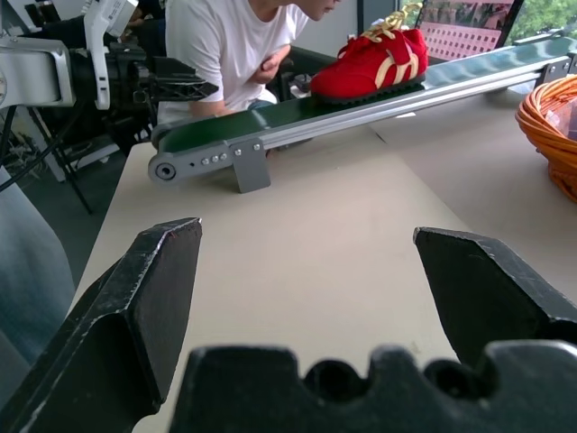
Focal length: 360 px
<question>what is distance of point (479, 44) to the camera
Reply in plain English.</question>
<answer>The distance from the camera to point (479, 44) comes out to 78.3 cm.</answer>
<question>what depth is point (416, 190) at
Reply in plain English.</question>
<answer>The z-distance from the camera to point (416, 190) is 39.8 cm.</answer>
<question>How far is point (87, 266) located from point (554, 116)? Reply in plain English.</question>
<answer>distance from point (87, 266) to point (554, 116) is roughly 51.4 cm</answer>
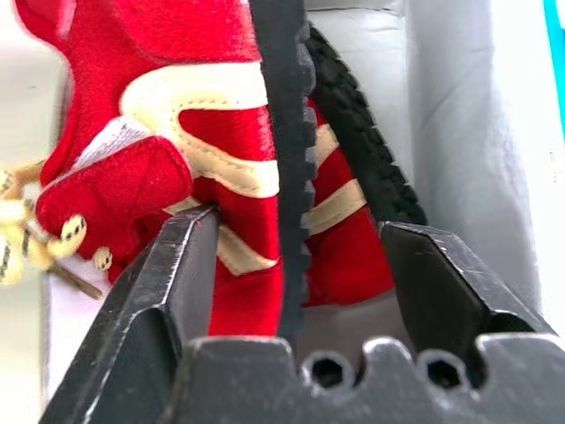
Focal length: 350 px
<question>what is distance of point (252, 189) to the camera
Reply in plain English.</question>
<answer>The distance from the camera to point (252, 189) comes out to 9.5 cm.</answer>
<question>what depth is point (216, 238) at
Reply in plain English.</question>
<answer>The z-distance from the camera to point (216, 238) is 9.9 cm.</answer>
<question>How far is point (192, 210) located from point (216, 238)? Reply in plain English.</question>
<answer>distance from point (192, 210) to point (216, 238) is roughly 1.1 cm</answer>
